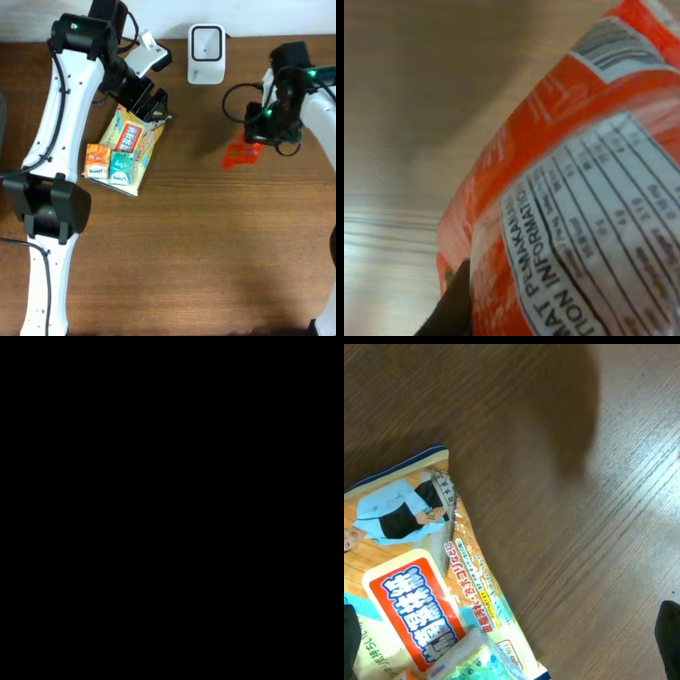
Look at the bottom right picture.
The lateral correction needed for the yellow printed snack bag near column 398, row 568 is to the left.
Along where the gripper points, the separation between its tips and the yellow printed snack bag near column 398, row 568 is 10.1 centimetres.
